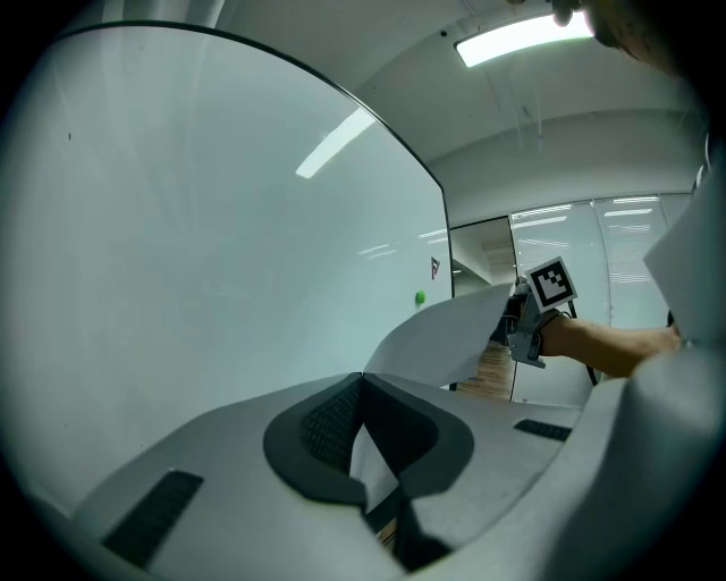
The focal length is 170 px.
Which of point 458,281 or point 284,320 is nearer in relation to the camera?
point 284,320

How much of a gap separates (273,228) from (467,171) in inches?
118.90

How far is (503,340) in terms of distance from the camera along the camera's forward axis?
25.3 cm

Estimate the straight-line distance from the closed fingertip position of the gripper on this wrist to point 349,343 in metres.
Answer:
0.106

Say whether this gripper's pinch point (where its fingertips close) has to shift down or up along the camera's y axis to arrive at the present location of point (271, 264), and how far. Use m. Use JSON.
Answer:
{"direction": "up", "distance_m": 0.077}

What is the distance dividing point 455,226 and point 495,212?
23.42 inches

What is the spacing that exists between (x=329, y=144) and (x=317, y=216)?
121 mm

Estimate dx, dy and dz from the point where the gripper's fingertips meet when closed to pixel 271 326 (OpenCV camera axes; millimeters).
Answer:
(-93, -20, 36)

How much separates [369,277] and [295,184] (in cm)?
15.0

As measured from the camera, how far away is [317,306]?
181mm

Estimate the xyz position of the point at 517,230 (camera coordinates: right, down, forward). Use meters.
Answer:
(1.938, -0.752, 1.657)

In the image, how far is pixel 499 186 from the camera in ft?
5.712

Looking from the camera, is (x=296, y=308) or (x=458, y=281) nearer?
(x=296, y=308)

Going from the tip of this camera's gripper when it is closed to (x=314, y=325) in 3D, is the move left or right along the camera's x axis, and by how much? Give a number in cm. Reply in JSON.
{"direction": "left", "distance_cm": 6.0}

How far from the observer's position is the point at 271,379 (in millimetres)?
142

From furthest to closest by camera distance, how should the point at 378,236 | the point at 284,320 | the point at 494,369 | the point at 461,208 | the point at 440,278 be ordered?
the point at 494,369, the point at 461,208, the point at 440,278, the point at 378,236, the point at 284,320

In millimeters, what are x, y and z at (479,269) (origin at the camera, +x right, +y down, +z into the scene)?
(1831, -335, 2403)

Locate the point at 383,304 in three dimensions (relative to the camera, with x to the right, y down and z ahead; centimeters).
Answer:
(3.2, 2.2, 26.3)

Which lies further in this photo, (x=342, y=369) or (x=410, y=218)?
(x=410, y=218)

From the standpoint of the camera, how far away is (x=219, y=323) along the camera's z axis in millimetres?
115

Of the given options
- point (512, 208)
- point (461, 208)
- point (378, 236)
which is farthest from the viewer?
point (461, 208)

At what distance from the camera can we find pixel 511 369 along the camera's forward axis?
231.5cm

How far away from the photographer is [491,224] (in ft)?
6.622

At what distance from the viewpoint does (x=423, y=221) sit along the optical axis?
0.387 m

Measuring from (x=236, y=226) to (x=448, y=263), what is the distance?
0.533 m

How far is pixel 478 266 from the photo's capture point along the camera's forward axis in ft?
7.851

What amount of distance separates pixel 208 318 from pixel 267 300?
53 mm
